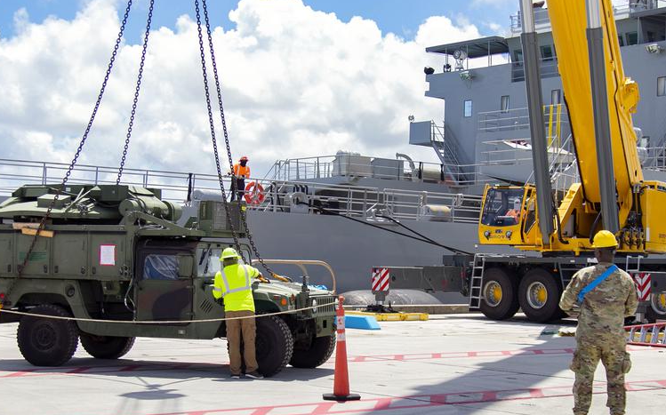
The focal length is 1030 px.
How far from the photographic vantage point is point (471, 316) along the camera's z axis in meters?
27.1

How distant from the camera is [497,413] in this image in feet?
32.3

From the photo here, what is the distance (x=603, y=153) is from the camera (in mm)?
18479

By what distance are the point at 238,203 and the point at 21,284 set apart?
9.99 ft

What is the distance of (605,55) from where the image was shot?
1919 centimetres

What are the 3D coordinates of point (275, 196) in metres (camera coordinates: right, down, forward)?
(-1.63, -0.30, 29.22)

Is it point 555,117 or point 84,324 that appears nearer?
point 84,324

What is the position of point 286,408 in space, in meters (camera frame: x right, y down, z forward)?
(-0.44, 1.93, 9.91)

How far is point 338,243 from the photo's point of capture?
1173 inches

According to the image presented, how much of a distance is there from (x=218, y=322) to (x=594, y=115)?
28.8 feet

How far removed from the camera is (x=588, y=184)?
2068cm

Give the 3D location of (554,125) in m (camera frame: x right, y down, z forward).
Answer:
(7.52, -2.78, 35.09)

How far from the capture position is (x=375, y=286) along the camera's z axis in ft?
83.8

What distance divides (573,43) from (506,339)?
5659mm

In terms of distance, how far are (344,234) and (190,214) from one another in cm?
465

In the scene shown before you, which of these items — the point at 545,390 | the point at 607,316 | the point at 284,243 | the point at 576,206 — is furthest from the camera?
the point at 284,243

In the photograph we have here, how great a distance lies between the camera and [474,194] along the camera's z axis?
36.9 m

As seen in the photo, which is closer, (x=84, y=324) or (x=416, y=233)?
(x=84, y=324)

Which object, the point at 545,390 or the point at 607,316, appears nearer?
the point at 607,316

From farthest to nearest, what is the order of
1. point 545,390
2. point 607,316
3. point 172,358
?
point 172,358 → point 545,390 → point 607,316

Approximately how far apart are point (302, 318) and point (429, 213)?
1978cm

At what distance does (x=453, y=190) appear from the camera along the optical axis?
1524 inches

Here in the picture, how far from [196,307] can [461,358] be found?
445 cm
